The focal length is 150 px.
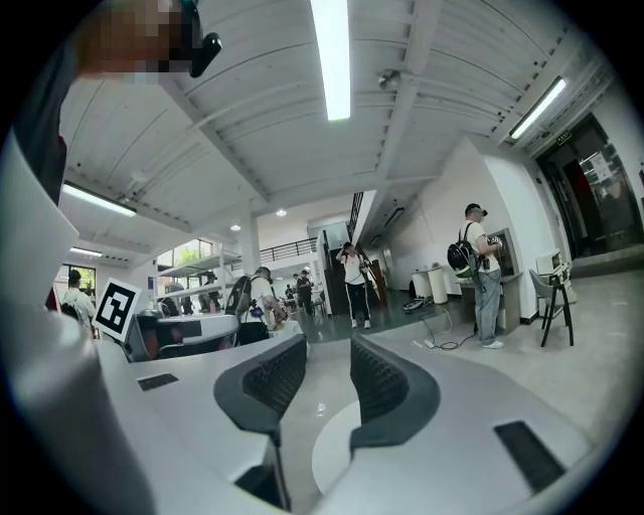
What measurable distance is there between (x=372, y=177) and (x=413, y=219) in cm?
235.9

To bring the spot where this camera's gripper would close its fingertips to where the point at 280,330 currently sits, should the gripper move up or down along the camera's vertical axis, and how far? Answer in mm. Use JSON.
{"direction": "down", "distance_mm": 888}

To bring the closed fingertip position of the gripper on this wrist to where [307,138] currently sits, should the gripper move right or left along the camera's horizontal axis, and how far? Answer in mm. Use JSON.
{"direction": "left", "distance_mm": 228}

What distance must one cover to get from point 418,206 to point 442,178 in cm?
124.1

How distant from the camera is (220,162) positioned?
1.54 m

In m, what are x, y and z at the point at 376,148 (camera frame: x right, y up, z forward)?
(0.818, 1.766, 2.041)

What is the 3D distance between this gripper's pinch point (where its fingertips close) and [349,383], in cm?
211.0

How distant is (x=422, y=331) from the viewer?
86.18 inches

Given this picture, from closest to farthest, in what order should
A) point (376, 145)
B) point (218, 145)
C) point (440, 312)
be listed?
point (218, 145) < point (376, 145) < point (440, 312)

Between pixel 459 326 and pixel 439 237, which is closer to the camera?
pixel 459 326

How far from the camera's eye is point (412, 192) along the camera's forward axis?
3575 millimetres

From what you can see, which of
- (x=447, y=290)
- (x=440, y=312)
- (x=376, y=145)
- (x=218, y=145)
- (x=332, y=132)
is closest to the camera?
(x=218, y=145)

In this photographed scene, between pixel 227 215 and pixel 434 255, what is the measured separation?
495.3cm

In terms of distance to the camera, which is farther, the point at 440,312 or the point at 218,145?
the point at 440,312

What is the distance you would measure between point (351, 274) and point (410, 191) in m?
2.78

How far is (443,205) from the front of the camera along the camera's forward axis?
274.0 centimetres

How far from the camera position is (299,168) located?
2254 mm

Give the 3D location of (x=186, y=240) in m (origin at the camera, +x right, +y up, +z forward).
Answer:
(-3.551, 0.490, 3.132)

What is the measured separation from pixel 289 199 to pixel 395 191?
2654 mm

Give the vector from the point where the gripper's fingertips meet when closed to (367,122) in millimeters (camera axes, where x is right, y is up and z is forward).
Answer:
(567, 1861, 1462)

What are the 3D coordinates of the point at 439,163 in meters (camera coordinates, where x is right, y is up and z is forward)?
(2.336, 1.979, 2.397)

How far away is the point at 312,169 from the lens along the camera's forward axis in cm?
233.4

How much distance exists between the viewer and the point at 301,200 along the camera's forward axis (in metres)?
2.73

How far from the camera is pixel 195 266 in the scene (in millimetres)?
2310

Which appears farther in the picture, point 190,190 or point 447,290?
point 447,290

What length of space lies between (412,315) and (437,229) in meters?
2.10

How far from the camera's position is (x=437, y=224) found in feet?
10.20
